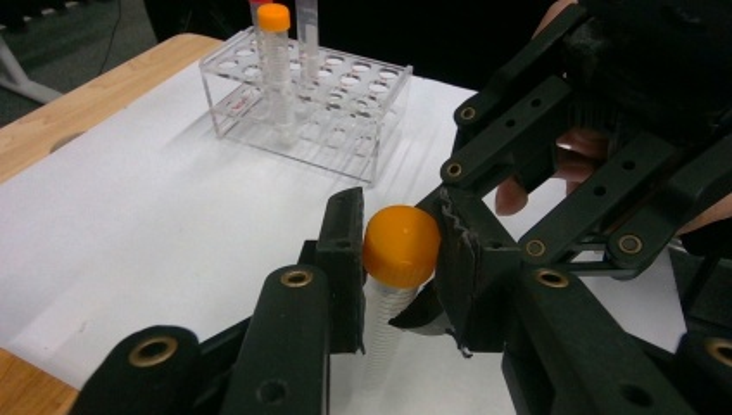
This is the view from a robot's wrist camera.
distance from camera to the surface at x=656, y=189: 0.10 m
distance from camera to the surface at x=437, y=121: 0.39 m
distance from camera to the orange-capped tube near x=275, y=59: 0.27 m
